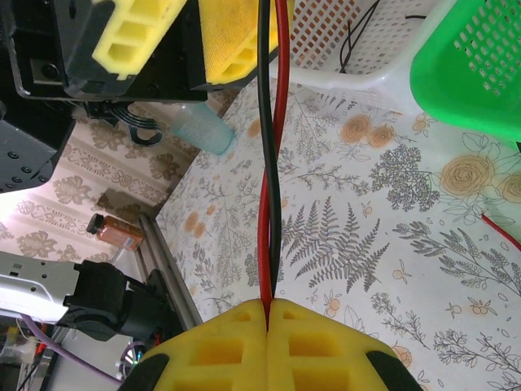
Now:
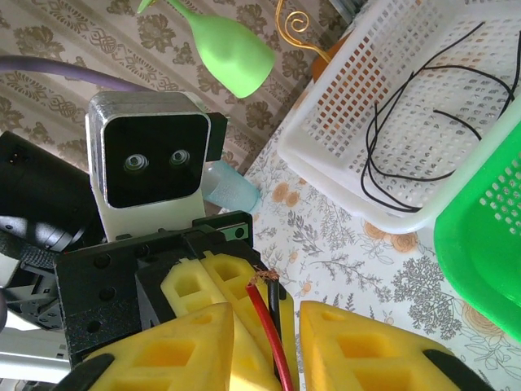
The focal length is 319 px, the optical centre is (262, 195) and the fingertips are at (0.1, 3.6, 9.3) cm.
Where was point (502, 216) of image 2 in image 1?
[476, 66]
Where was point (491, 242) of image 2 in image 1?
[466, 92]
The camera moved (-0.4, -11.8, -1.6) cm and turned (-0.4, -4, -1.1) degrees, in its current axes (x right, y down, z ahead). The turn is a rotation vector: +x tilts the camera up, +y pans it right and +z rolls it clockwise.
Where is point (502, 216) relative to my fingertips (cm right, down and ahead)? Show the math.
In image 1: (476, 66)
Lens distortion: small
Corrected for the turn = (476, 66) rotated by (0.4, 4, 1.1) degrees = (513, 61)
Shift in y = 61 - 216 = -155 px
Pixels from centre = 61 - 195 = -134 px
Depth = (focal length × move down - pixels from centre × move ahead) / shift = (319 × (-11.8) - (-134) × (-1.6)) / (-155) = (-3764.2 - 214.4) / (-155) = -3978.6 / (-155) = 25.7 cm
Right of the camera ≈ 19.6 cm
Down from the camera ≈ 1.7 cm
Offset = (right, down, depth) - fingertips = (19.6, 1.7, 25.7) - (0.1, 3.6, 9.3) = (19.5, -1.9, 16.4) cm
Would closing now pinch that exact spot? no
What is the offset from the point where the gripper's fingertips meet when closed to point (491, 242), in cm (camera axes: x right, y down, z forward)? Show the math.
In image 1: (466, 92)
Lens distortion: small
Corrected for the turn = (466, 92) rotated by (0.4, 4, 1.1) degrees = (502, 89)
Shift in y = 89 - 242 = -153 px
Pixels from centre = 89 - 195 = -106 px
Depth = (focal length × move down - pixels from centre × move ahead) / shift = (319 × (-11.8) - (-106) × (-1.6)) / (-153) = (-3764.2 - 169.6) / (-153) = -3933.8 / (-153) = 25.7 cm
Right of the camera ≈ 18.7 cm
Down from the camera ≈ 3.8 cm
Offset = (right, down, depth) - fingertips = (18.7, 3.8, 25.7) - (0.1, 3.6, 9.3) = (18.6, 0.2, 16.4) cm
Would closing now pinch that exact spot? no
